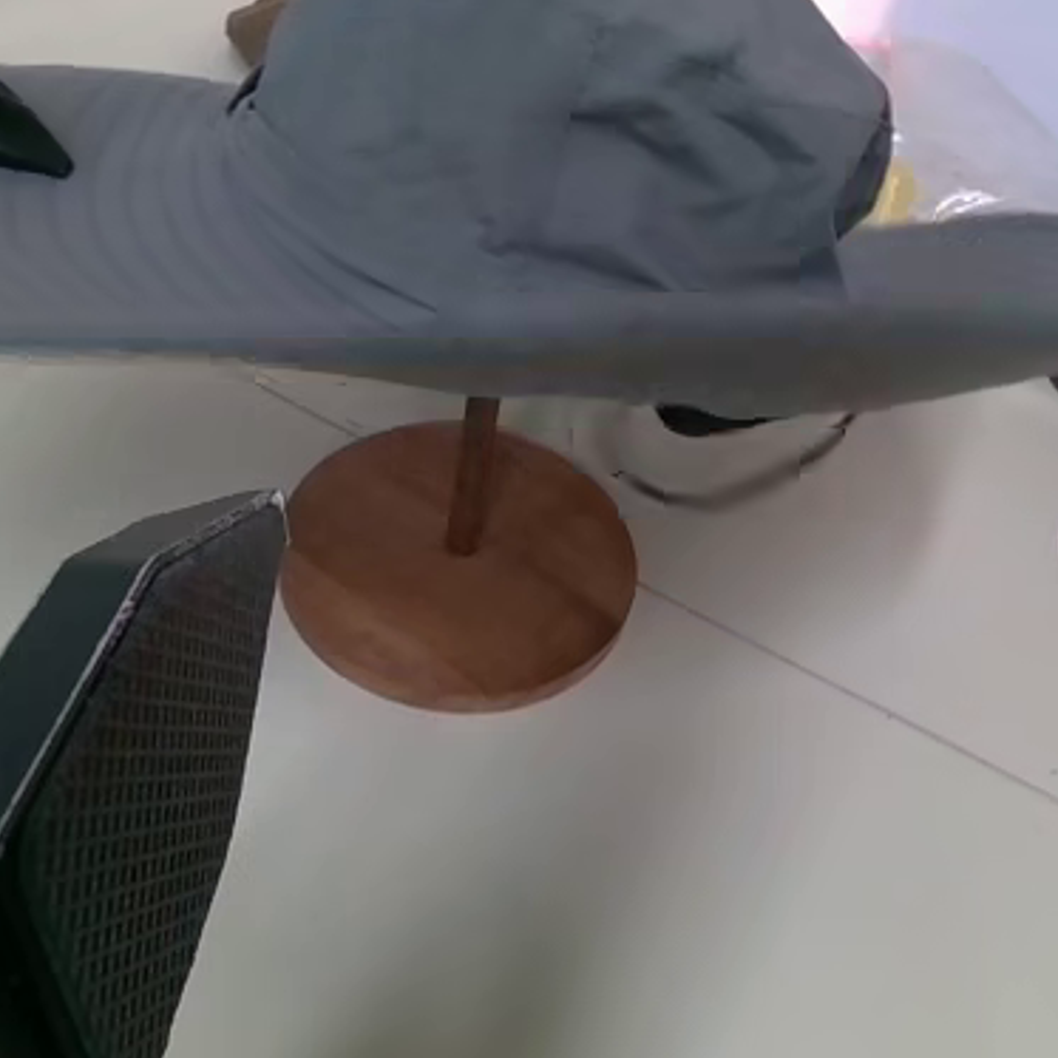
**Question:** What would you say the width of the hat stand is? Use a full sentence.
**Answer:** In reality, the hat stand is 13.1 cm wide.

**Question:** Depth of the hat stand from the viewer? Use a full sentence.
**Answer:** The z-distance from the camera to the hat stand is 39.2 cm.

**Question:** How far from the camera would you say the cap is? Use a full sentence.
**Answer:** Measured from the camera, the cap is 24.2 cm away.

